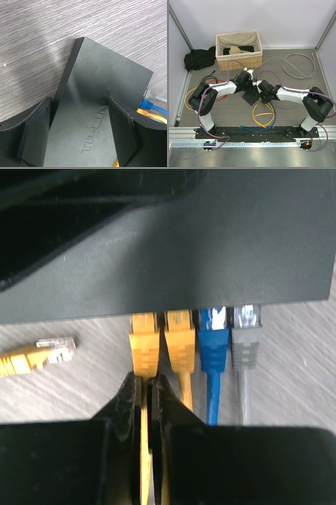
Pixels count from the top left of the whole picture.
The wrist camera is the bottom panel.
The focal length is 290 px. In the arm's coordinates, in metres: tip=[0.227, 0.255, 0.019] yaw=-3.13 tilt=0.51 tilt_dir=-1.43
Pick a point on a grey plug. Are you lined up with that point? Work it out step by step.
Grey plug: pixel (247, 343)
Spot straight below the gripper: (149, 373)
Offset right in the picture ≈ 0.044 m
Offset up in the picture ≈ 0.023 m
Picture right, in the arm's axes = (cos(yaw), sin(yaw)) = (cos(-3.13), sin(-3.13)) = (-1.000, -0.012)
Picture up, in the arm's axes = (-sin(yaw), cos(yaw)) = (0.012, -1.000)
Move = offset right × picture right + offset up × picture up = 0.044 × (-1.000, -0.012) + 0.023 × (0.012, -1.000) = (-0.044, -0.024) m
Target = tip + move = (0.227, 0.255) + (-0.044, -0.024) = (0.183, 0.231) m
Distance to move = √((-0.044)² + (-0.024)²) = 0.050 m
Lined up (within 0.02 m)? 0.050 ≥ 0.02, so no
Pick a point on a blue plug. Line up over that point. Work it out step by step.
Blue plug: pixel (214, 343)
Spot straight below the gripper: (149, 373)
Offset right in the picture ≈ 0.029 m
Offset up in the picture ≈ 0.025 m
Picture right, in the arm's axes = (cos(yaw), sin(yaw)) = (cos(-3.13), sin(-3.13)) = (-1.000, -0.012)
Picture up, in the arm's axes = (-sin(yaw), cos(yaw)) = (0.012, -1.000)
Move = offset right × picture right + offset up × picture up = 0.029 × (-1.000, -0.012) + 0.025 × (0.012, -1.000) = (-0.029, -0.025) m
Target = tip + move = (0.227, 0.255) + (-0.029, -0.025) = (0.198, 0.230) m
Distance to move = √((-0.029)² + (-0.025)²) = 0.038 m
Lined up already (within 0.02 m)? 0.038 ≥ 0.02, so no
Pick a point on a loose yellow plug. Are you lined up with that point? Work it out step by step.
Loose yellow plug: pixel (40, 354)
Spot straight below the gripper: (149, 373)
Offset right in the picture ≈ -0.054 m
Offset up in the picture ≈ 0.013 m
Picture right, in the arm's axes = (cos(yaw), sin(yaw)) = (cos(-3.13), sin(-3.13)) = (-1.000, -0.012)
Picture up, in the arm's axes = (-sin(yaw), cos(yaw)) = (0.012, -1.000)
Move = offset right × picture right + offset up × picture up = -0.054 × (-1.000, -0.012) + 0.013 × (0.012, -1.000) = (0.054, -0.012) m
Target = tip + move = (0.227, 0.255) + (0.054, -0.012) = (0.281, 0.243) m
Distance to move = √(0.054² + (-0.012)²) = 0.055 m
Lined up (within 0.02 m)? 0.055 ≥ 0.02, so no
